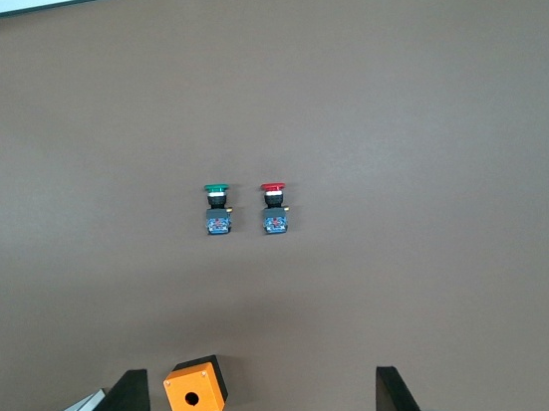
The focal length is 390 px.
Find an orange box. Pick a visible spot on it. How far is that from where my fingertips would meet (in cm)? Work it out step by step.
Where the fingertips would meet: pixel (262, 374), depth ≈ 16.4 cm
Orange box: pixel (196, 389), depth ≈ 59.6 cm
Forward = object depth - fingertip depth = 59.6 - 16.4 = 43.2 cm
Right of the fingertips ≈ -13.1 cm
Down from the fingertips ≈ 18.1 cm
Total distance = √(forward² + right² + down²) = √(43.2² + (-13.1)² + 18.1²) = 48.6 cm
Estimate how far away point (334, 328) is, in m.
0.640
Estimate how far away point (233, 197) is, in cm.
62.8
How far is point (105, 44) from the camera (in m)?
0.615
